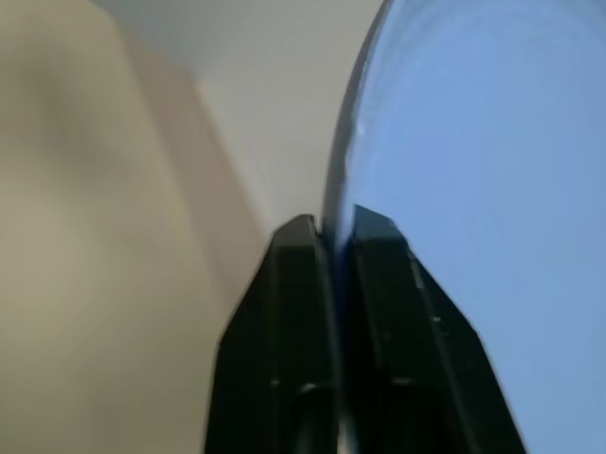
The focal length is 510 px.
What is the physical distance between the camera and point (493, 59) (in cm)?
13.4

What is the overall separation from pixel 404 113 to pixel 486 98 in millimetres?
30

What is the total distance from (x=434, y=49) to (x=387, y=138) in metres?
0.027

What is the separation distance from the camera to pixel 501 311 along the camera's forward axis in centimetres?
13.7

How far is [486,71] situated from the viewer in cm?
13.3

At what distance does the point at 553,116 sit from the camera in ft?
0.486

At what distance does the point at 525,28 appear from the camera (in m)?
0.139

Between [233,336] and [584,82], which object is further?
[584,82]

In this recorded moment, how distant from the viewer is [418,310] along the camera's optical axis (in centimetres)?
6.9

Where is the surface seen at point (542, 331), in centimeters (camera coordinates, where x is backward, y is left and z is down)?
(-14.9, -6.8, 2.9)

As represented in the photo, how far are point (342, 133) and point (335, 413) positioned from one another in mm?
44

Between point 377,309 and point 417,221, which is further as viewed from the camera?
point 417,221

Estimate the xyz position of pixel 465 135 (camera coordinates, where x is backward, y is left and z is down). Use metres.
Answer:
(-0.130, -0.041, -0.023)

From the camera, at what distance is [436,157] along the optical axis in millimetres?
125

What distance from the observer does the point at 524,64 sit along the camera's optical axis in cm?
14.1

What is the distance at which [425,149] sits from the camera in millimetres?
122

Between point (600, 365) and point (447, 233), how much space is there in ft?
0.262

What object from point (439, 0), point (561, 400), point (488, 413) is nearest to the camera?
point (488, 413)

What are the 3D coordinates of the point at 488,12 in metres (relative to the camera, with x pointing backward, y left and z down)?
(-0.130, -0.048, -0.056)

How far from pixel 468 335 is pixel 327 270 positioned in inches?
0.90

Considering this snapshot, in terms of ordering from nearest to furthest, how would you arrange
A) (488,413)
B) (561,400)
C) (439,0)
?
(488,413) → (439,0) → (561,400)

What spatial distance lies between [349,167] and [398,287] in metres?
0.021
